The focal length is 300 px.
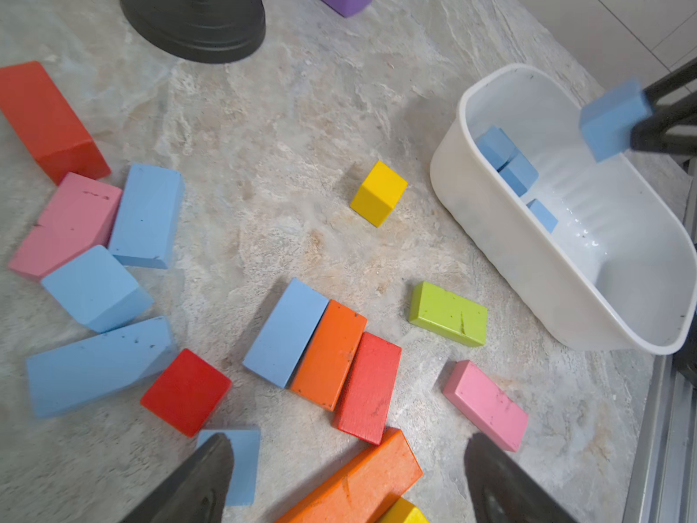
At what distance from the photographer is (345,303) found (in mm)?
212

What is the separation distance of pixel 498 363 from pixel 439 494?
0.336ft

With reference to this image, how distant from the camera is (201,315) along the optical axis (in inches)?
7.07

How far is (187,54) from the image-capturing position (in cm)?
24.1

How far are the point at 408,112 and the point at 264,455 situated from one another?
30.2 cm

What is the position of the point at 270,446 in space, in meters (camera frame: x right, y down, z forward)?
(-0.045, 0.100, 0.166)

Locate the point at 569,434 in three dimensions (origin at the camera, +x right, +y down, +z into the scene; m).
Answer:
(0.181, 0.132, 0.234)

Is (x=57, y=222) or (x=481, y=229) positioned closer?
(x=57, y=222)

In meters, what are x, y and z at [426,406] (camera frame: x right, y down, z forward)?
(0.055, 0.096, 0.204)

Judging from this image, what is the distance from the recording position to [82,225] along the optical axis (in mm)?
165

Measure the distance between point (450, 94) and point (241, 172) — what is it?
25.3 cm

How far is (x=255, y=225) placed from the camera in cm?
21.1

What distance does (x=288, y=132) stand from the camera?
0.25m

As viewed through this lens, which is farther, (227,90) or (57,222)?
(227,90)

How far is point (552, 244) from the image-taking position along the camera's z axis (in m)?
0.21

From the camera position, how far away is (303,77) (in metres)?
0.28

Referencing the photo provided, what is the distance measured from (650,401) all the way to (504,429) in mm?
194

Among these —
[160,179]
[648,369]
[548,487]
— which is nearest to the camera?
[160,179]

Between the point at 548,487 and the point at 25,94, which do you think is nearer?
the point at 25,94

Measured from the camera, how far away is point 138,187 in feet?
0.59

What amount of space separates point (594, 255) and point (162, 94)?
0.43 meters

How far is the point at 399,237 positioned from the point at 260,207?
11.3 cm

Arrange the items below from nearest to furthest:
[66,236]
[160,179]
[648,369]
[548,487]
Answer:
[66,236] < [160,179] < [548,487] < [648,369]
